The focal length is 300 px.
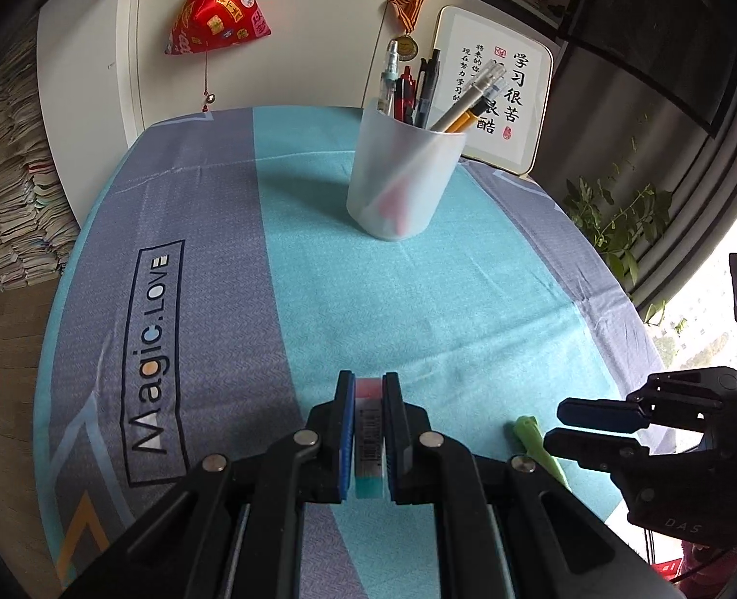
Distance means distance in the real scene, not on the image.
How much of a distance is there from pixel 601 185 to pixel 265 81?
0.757 m

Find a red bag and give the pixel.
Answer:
[215,23]

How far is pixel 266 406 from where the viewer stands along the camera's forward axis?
0.136 m

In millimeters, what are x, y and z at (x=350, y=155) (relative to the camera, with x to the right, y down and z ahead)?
(-20, -160, 304)

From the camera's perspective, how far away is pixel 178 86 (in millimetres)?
411

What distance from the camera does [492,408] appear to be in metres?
0.161

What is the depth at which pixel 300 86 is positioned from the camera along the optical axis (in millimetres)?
518

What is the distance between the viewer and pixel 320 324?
173mm

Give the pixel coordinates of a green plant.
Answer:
(619, 221)

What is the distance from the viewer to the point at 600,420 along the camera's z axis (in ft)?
0.392

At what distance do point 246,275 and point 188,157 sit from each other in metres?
0.196

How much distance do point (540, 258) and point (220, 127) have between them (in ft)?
1.369

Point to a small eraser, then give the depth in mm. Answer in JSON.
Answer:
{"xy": [369, 435], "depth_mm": 104}

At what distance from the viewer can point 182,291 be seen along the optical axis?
0.539 feet

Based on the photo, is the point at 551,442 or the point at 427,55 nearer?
the point at 551,442

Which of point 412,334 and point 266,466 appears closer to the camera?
point 266,466

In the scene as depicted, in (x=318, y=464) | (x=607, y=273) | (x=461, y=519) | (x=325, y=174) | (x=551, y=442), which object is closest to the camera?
(x=461, y=519)

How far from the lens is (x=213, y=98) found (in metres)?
0.395

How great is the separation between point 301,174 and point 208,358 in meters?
0.196

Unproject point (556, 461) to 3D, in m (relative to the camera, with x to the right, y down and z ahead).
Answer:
(0.117, 0.101, 0.138)
